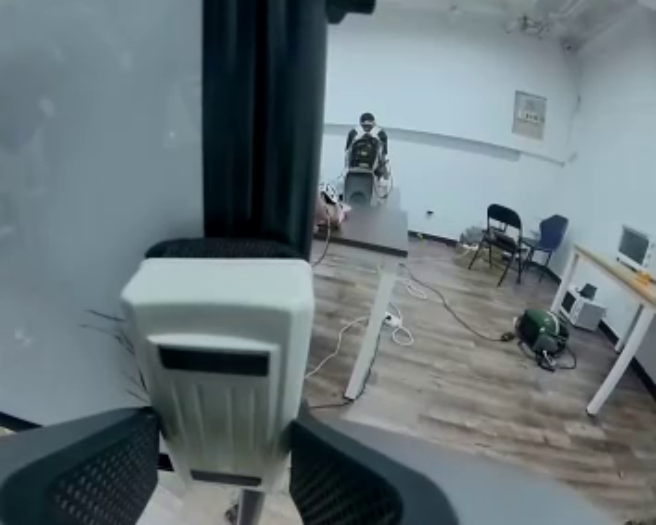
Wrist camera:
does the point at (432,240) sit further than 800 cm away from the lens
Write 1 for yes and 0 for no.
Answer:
0
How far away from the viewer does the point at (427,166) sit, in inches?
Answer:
153.0 in
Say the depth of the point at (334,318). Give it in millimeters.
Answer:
1906 mm
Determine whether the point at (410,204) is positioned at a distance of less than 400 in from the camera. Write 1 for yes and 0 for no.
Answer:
1
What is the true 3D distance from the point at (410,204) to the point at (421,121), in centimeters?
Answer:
112.0 cm
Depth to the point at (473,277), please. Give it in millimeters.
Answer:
3116 mm
